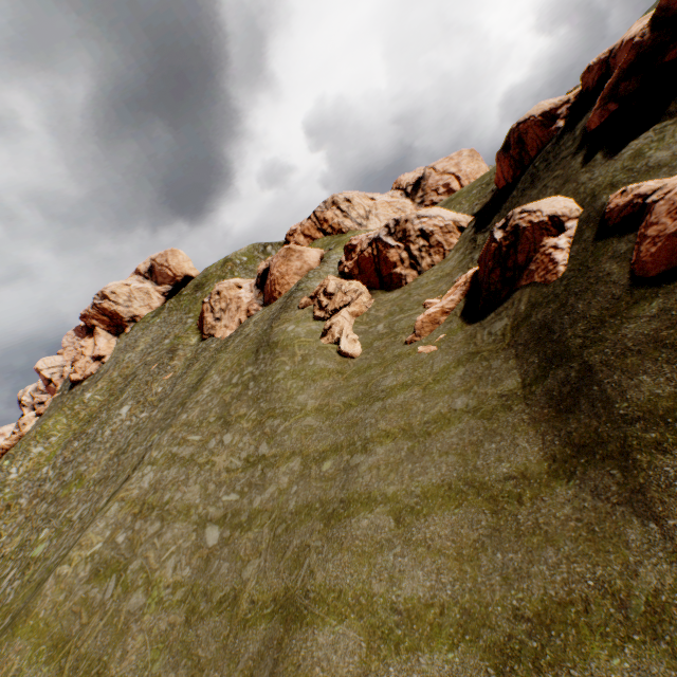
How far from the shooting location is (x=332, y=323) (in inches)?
1026

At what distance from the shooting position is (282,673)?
8.48 meters

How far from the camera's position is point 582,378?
29.5ft

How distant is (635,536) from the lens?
617cm

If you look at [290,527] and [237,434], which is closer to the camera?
[290,527]

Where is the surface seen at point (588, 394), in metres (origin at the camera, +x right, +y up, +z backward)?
(6.35, -1.41, -8.59)

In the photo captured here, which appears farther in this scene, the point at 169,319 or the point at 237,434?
the point at 169,319

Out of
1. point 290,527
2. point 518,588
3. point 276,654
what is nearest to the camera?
point 518,588

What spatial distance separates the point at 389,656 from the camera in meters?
7.57

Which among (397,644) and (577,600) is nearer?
(577,600)

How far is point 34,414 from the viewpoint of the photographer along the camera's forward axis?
75.2m

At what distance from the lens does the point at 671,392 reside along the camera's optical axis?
7059mm

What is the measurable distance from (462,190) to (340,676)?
5013 centimetres

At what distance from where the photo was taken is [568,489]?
25.3 ft

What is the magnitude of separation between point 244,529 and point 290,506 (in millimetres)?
2576

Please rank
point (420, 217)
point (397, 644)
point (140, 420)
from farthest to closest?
point (140, 420) > point (420, 217) > point (397, 644)

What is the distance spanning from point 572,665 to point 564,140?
23475 millimetres

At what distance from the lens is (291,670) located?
8.36m

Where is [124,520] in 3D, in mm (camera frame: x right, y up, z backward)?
(-13022, -11093, -20578)

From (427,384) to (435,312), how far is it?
5.79 metres

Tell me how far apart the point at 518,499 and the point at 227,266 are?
6800 cm

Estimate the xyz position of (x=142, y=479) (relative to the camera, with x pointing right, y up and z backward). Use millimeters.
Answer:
(-13605, -9791, -23469)

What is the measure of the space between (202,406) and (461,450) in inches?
898
